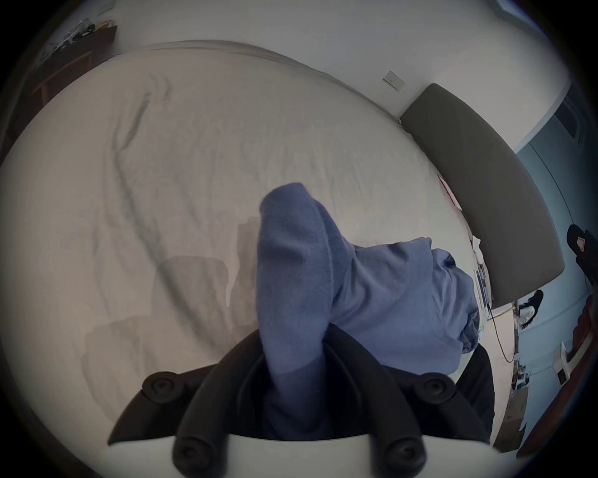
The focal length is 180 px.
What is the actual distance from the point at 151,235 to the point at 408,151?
2.757 feet

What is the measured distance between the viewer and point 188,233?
0.12m

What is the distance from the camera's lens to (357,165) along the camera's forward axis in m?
0.28

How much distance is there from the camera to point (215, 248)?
123 mm

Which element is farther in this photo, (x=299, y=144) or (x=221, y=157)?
(x=299, y=144)

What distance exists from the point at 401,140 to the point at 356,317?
0.84 metres

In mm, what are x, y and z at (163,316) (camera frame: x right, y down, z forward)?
(-88, 50, 86)

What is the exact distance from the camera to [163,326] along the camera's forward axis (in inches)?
3.27

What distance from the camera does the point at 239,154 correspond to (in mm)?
173

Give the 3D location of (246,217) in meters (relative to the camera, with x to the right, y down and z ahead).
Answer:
(-0.045, -0.019, 0.145)

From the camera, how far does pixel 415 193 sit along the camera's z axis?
1.199ft

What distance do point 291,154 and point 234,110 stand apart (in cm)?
12.2

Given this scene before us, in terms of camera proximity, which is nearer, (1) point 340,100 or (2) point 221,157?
(2) point 221,157

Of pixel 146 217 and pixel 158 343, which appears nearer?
pixel 158 343

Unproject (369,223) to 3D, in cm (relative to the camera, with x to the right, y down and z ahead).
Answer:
(9.1, -2.1, 21.7)

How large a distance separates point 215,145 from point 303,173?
0.356ft

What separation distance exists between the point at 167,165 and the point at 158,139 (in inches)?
1.93

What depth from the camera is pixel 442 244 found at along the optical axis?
329 mm

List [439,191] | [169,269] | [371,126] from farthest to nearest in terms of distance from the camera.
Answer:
1. [439,191]
2. [371,126]
3. [169,269]

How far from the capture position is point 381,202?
0.844ft

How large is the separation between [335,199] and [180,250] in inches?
6.76

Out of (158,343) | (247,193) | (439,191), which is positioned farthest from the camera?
(439,191)

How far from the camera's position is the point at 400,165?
1.346 ft
